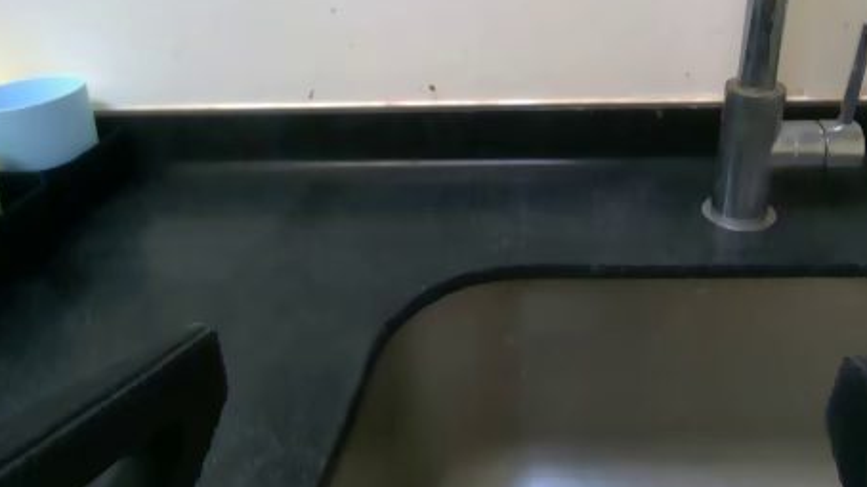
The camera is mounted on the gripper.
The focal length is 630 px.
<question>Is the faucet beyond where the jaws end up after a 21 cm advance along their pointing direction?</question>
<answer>Yes</answer>
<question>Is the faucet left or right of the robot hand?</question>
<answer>To line up with the faucet, the gripper must shift right.</answer>
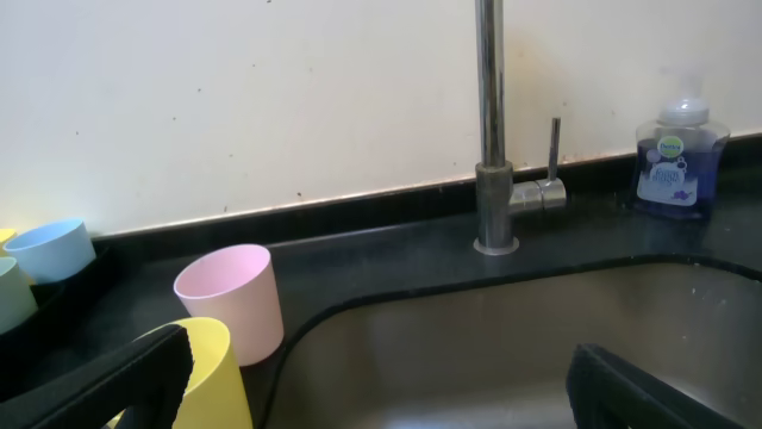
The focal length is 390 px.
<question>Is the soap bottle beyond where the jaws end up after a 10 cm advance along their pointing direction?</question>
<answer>Yes</answer>
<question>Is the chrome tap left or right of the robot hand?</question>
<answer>To line up with the chrome tap, the gripper must shift right.</answer>
